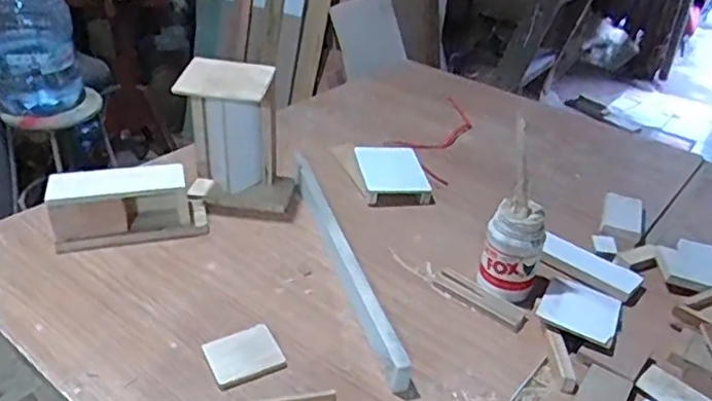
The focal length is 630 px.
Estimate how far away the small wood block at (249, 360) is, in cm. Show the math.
Opposite edges: (209, 368), (277, 343)
Real span ≈ 8.8 cm
Span in pixels = √((277 − 209)² + (368 − 343)²) = 72 px
Depth = focal length × real span ÷ span in pixels = 630 × 8.8 ÷ 72 = 77.0 cm
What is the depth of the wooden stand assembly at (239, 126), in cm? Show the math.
Opposite edges: (220, 59), (244, 210)
Real span ≈ 24.7 cm
Span in pixels = √((244 − 220)² + (210 − 59)²) = 153 px
Depth = focal length × real span ÷ span in pixels = 630 × 24.7 ÷ 153 = 101.7 cm
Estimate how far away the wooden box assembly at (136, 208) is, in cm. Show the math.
Opposite edges: (49, 221), (201, 200)
Real span ≈ 23.3 cm
Span in pixels = √((201 − 49)² + (221 − 200)²) = 153 px
Depth = focal length × real span ÷ span in pixels = 630 × 23.3 ÷ 153 = 95.9 cm
